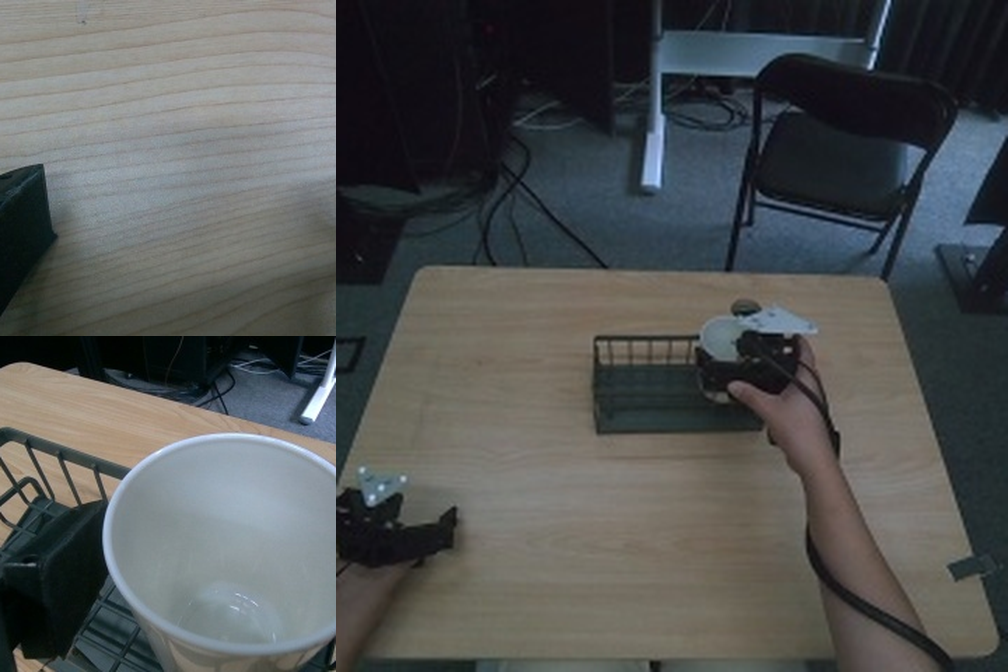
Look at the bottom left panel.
[request] Order pixel (265, 377) and pixel (319, 425) by distance to the camera: which is closest?
[reply] Going with pixel (319, 425).
[request] How distant is pixel (252, 355) from pixel (319, 425) (m)?
[reply] About 0.82 m.
[request] Pixel (65, 357) is further than pixel (20, 523) by how much (m)?
[reply] Approximately 1.14 m.
[request] Which is at less depth: pixel (160, 474) or pixel (252, 355)?
[reply] The nearer one is pixel (160, 474).
[request] How far from pixel (65, 357) is pixel (20, 523) (m)?
[reply] I get 1.36 m.
[request] Find the distance between pixel (209, 364) and the camera. I need it in m.
[reply] Estimated at 1.55 m.
[request] Give me the direct distance from pixel (265, 377) to pixel (160, 474). I need it in m.
[reply] 1.83 m or so.
